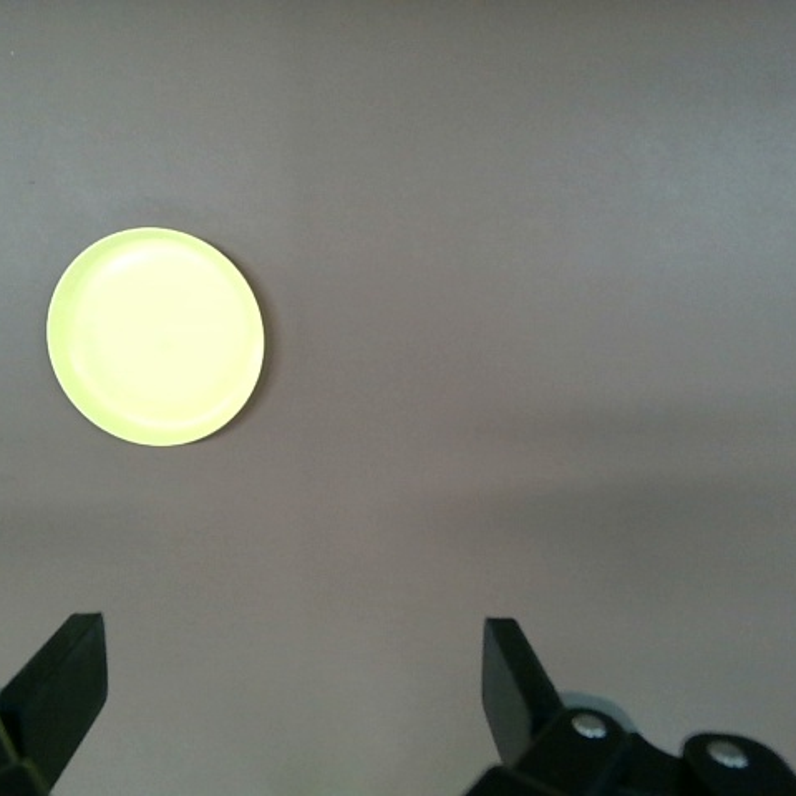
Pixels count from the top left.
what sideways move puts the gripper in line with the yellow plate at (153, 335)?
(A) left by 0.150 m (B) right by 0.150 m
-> A
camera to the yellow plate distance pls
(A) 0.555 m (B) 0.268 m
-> A
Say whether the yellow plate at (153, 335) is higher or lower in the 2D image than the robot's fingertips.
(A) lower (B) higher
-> B
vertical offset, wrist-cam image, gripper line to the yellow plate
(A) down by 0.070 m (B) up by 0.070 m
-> B
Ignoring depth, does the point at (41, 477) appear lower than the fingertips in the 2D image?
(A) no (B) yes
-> A
